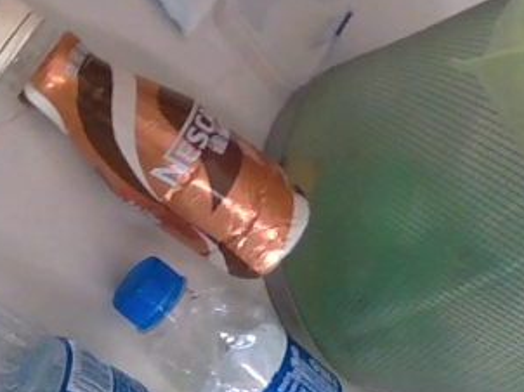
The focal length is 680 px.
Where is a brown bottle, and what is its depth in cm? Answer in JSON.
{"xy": [158, 148], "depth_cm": 28.4}
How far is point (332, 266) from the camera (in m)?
0.339
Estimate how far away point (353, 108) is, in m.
0.348
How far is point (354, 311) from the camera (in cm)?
33.5
